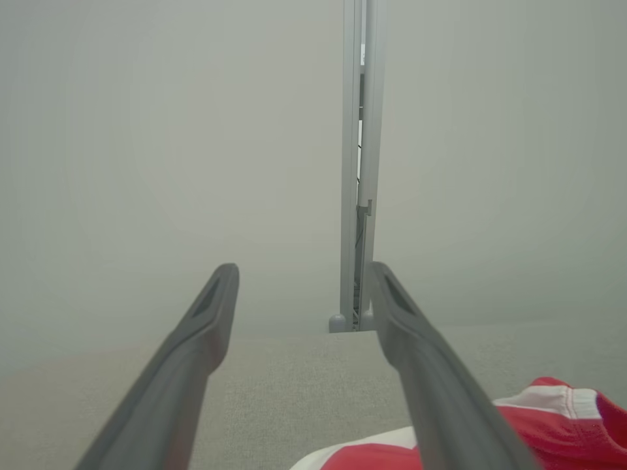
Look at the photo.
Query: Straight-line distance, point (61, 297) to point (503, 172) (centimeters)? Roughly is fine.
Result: Roughly 96 cm.
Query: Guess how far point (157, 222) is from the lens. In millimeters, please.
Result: Roughly 632 mm from the viewpoint.
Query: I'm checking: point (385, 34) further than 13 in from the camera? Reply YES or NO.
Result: YES.
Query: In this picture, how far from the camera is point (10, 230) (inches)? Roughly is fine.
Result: The camera is 24 in from point (10, 230).
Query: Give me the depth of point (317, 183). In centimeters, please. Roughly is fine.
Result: It's about 64 cm away.
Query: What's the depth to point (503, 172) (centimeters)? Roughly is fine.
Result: I'd estimate 66 cm.
